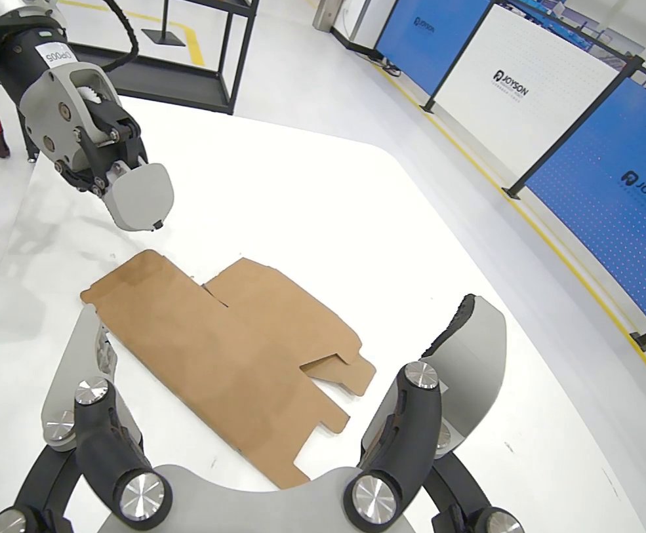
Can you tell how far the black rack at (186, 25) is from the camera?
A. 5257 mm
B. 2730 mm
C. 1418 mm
B. 2730 mm
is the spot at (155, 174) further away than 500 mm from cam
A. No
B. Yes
A. No
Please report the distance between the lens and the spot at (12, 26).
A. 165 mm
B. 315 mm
A. 165 mm
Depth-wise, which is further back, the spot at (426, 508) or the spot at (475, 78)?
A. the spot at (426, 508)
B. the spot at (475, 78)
B. the spot at (475, 78)
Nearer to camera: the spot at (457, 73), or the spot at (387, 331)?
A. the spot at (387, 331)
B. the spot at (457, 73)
A. the spot at (387, 331)
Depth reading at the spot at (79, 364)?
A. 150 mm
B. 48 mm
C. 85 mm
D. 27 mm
C. 85 mm
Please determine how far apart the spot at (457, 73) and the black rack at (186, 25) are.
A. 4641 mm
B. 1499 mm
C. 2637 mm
C. 2637 mm
